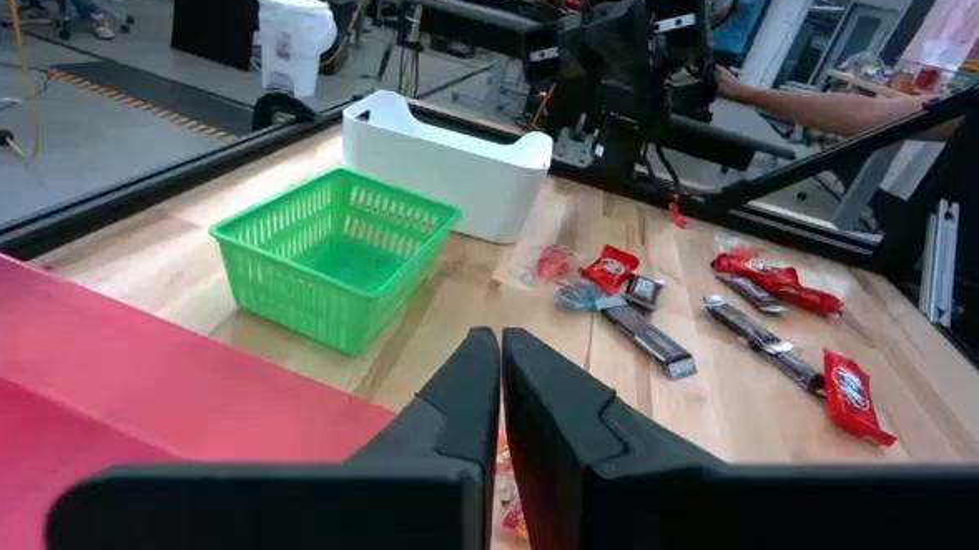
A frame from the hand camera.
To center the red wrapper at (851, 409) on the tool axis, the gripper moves 27 cm right and 17 cm down.
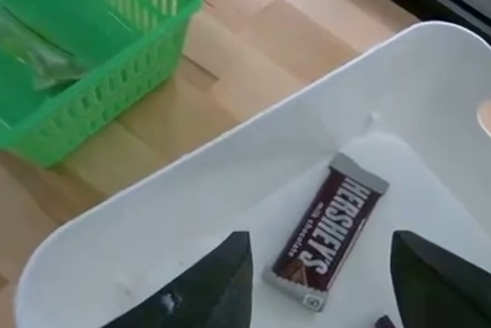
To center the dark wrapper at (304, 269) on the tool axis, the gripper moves 1 cm left and 5 cm down.
